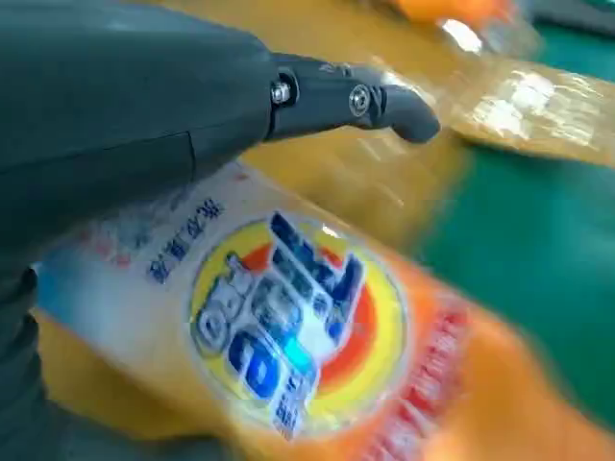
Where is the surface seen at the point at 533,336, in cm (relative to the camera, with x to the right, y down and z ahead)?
(10.2, 4.8, 18.1)

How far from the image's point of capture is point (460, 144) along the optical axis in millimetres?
249

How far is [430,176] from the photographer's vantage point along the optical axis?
0.756 feet

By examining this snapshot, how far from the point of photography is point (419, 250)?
0.202m

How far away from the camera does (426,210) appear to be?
0.713 ft

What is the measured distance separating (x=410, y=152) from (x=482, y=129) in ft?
0.188

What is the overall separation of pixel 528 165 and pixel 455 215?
0.233 feet

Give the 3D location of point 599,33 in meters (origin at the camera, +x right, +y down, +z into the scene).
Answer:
(0.283, -0.192, 0.388)

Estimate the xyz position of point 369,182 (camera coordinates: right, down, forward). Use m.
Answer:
(0.033, -0.025, 0.217)

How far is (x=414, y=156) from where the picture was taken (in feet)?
0.767

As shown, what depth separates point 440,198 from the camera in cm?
22.4

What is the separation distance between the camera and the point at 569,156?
256mm

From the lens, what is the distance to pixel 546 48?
0.357 metres

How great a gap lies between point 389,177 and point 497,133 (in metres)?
0.086

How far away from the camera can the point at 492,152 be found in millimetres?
251
